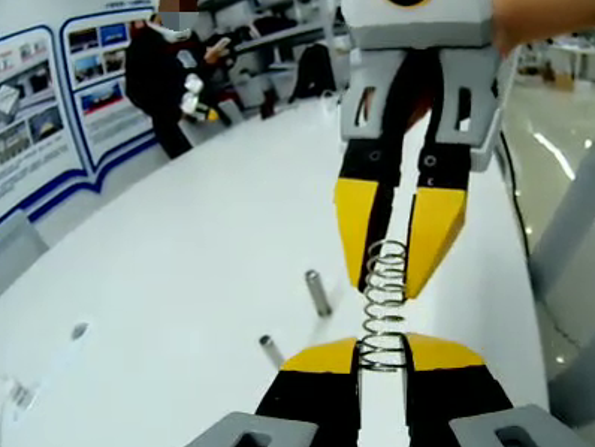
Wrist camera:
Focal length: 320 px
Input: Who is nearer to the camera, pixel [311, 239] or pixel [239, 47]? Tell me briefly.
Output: Pixel [311, 239].
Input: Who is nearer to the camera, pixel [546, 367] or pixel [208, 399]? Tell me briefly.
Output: Pixel [546, 367].
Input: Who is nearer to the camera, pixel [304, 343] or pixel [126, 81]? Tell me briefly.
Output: Pixel [304, 343].
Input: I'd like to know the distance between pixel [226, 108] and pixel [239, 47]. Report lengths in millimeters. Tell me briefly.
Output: About 969 mm apart.
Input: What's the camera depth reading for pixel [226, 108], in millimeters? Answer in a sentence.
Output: I'd estimate 1602 mm.
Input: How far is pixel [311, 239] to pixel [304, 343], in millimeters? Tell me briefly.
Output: About 187 mm.
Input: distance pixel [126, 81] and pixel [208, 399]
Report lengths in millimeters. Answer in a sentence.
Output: They're about 1620 mm apart.
